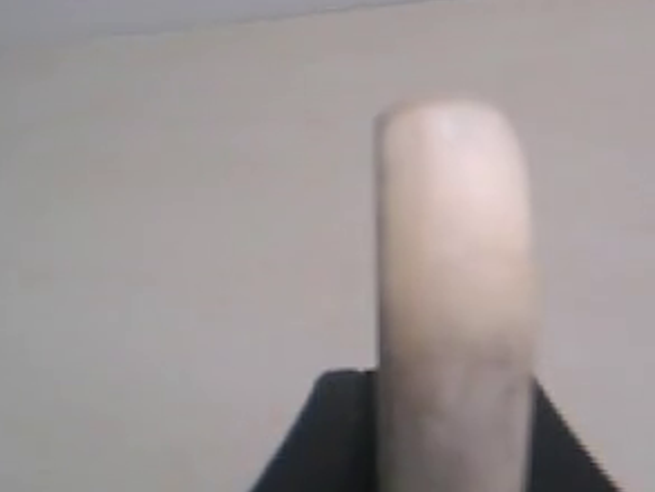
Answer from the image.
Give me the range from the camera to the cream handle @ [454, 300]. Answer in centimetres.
The distance from the camera to the cream handle @ [454, 300] is 7.9 cm.
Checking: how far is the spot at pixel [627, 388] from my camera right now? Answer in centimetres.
Seen from the camera, the spot at pixel [627, 388] lies at a depth of 31.4 cm.
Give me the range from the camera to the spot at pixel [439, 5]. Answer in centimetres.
The estimated depth of the spot at pixel [439, 5] from the camera is 55.9 cm.
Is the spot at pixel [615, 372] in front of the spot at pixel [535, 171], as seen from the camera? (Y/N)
Y
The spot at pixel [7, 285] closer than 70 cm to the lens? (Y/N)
Y
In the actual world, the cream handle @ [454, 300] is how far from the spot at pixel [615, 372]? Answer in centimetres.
Straight-line distance, the cream handle @ [454, 300] to the spot at pixel [615, 372]: 25.5 cm.
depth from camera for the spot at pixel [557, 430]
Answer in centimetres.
The picture puts the spot at pixel [557, 430] at a depth of 10.1 cm.
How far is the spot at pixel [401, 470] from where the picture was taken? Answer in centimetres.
The distance between the lens and the spot at pixel [401, 470] is 8.4 cm.
